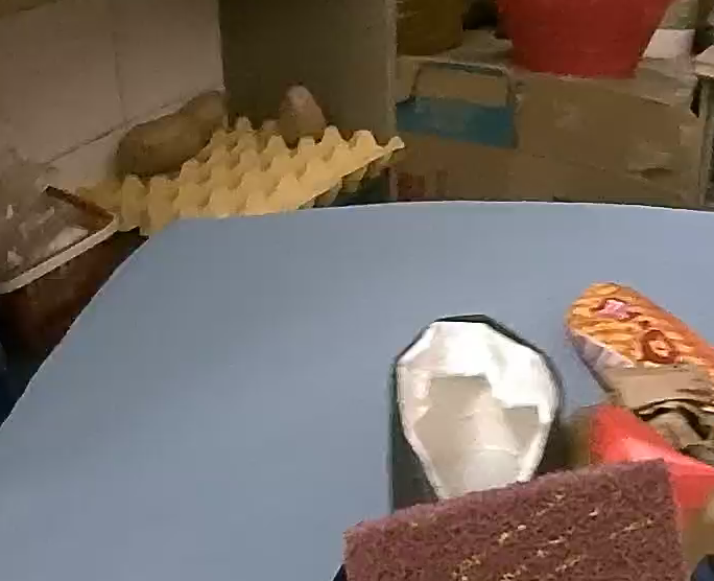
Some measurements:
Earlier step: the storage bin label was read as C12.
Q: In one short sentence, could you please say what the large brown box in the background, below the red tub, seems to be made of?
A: It seems to be made of cardboard.
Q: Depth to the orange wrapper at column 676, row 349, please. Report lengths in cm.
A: 27.5 centimeters.
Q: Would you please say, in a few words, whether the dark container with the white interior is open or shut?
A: It is open.
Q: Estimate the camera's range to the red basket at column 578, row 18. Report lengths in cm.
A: The depth is 66.4 centimeters.
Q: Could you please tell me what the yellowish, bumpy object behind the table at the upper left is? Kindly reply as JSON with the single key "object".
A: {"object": "egg tray"}
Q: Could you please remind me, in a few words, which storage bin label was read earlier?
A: Bin label C12.
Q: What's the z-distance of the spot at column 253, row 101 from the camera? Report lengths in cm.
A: Roughly 86.8 centimeters.
